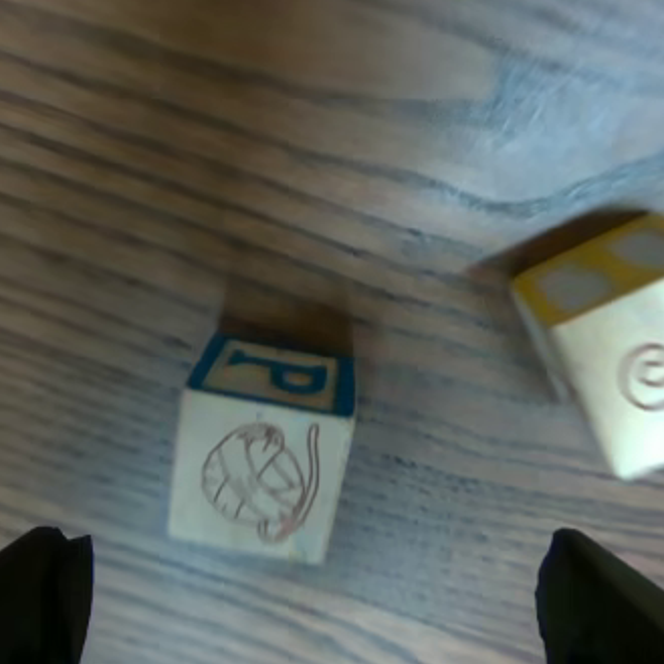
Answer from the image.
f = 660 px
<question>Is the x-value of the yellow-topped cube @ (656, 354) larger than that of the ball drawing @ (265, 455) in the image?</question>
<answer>yes</answer>
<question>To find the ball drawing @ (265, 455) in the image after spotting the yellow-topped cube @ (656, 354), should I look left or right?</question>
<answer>left</answer>
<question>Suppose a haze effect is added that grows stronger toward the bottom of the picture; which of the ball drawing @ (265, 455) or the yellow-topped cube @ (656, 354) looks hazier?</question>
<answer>the ball drawing</answer>
